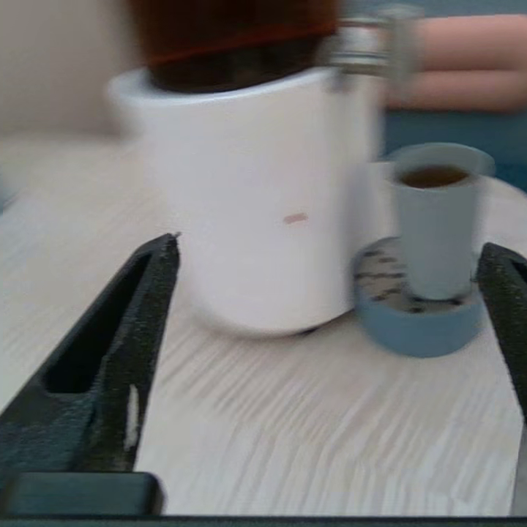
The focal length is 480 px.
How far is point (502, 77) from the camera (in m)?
1.11
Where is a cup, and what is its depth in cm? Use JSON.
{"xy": [438, 173], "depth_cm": 40.5}
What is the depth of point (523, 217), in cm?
57.2
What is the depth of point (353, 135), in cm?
37.8
